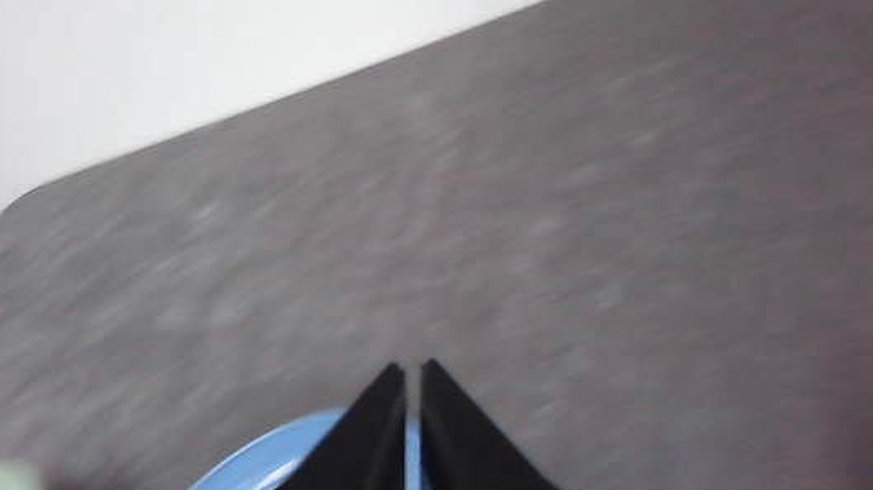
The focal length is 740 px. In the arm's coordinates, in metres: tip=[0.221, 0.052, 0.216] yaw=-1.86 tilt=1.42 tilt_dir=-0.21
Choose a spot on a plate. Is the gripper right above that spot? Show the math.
Plate: pixel (247, 475)
Spot straight below the gripper: below the image
Offset right in the image ≈ -0.184 m
Offset up in the image ≈ 0.172 m
Image right, in the arm's axes = (cos(yaw), sin(yaw)) = (cos(-1.86), sin(-1.86)) = (-0.285, -0.958)
Image up, in the arm's axes = (-sin(yaw), cos(yaw)) = (0.958, -0.285)
Move = offset right · image right + offset up · image up = -0.184 · (-0.285, -0.958) + 0.172 · (0.958, -0.285) = (0.217, 0.127) m
New position = tip + move = (0.221, 0.052) + (0.217, 0.127) = (0.438, 0.179) m
Length of the move = √(0.217² + 0.127²) = 0.251 m
Lined up (within 0.02 m)? 0.251 ≥ 0.02, so no
